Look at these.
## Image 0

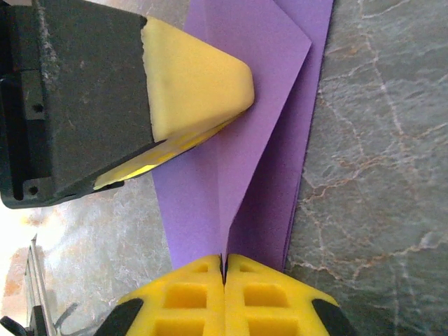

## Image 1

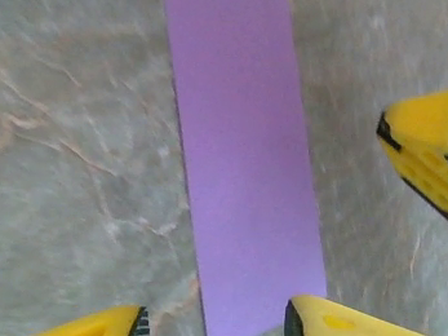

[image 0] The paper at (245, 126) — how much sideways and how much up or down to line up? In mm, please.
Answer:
Approximately 6mm to the right and 42mm up.
